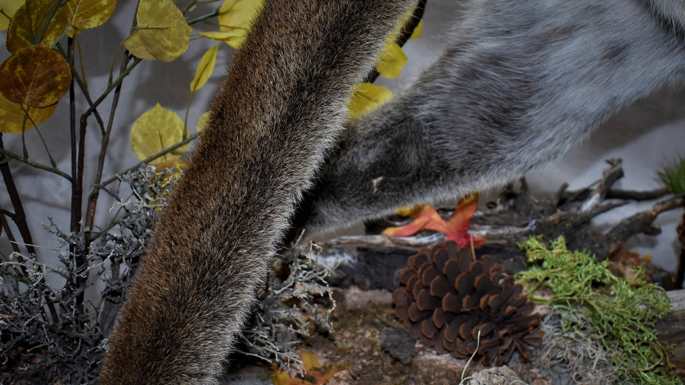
As seen in the photo, which lies farther from the camera: the pine cone or the surface at (270, 92)? Answer: That's the pine cone.
Could you check if the surface at (318, 80) is closer to the camera than 16 cm? Answer: nope
Quick check: how far is the pine cone at (465, 305) from the surface at (253, 99), in centimetres? A rough figure will do. Answer: About 24 cm.
What's the camera depth reading for the surface at (146, 384), in centimetres? A rough figure will do. Answer: Depth: 36 cm.
If I'm looking through this camera, how far away is the surface at (253, 99), in centimetres? A rough figure will do. Answer: Its depth is about 39 cm.
Any idea how far the surface at (146, 384) is from the surface at (318, 80), in centimetres? A rough figure will do. Answer: Just about 18 cm.
